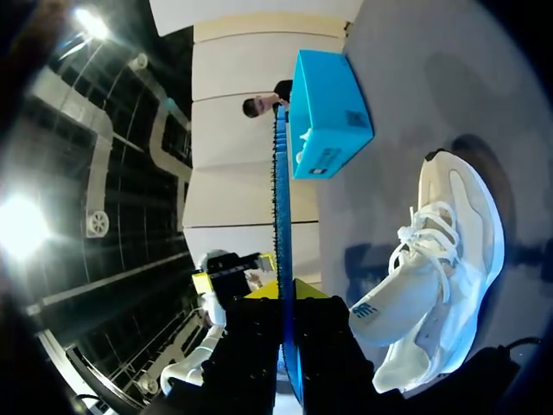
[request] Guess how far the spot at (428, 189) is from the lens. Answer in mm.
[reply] Around 146mm.
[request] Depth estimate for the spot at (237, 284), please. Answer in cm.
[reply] Around 30.2cm.
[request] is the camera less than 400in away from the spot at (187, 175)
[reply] Yes.
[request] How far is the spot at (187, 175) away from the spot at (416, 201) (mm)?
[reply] Around 6612mm.
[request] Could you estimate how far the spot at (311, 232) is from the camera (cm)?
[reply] Around 166.7cm.
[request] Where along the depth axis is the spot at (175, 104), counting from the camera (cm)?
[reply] Around 429.2cm.
